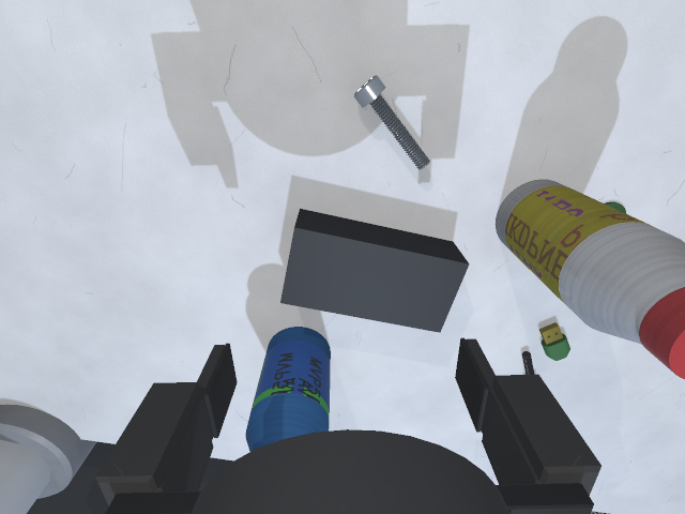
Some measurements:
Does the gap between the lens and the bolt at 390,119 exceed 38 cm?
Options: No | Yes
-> No
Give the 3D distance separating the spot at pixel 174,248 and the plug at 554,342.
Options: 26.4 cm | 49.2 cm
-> 26.4 cm
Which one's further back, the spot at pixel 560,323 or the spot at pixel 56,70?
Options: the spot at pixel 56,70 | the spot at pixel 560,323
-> the spot at pixel 560,323
